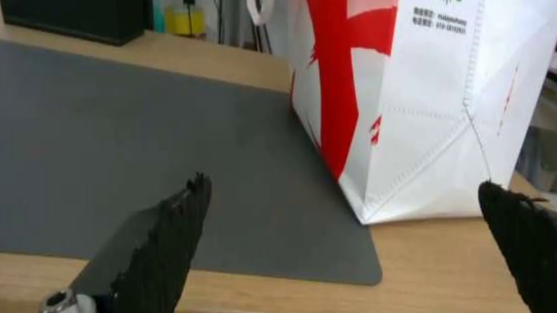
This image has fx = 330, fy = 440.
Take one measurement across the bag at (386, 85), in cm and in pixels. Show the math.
Real size: about 30.5 cm
Opposite edges: (292, 85), (541, 85)
Size in pixels = 541 - 292 = 249 px
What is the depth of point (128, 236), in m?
0.087
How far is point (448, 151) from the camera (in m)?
0.363
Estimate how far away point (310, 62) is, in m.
0.389
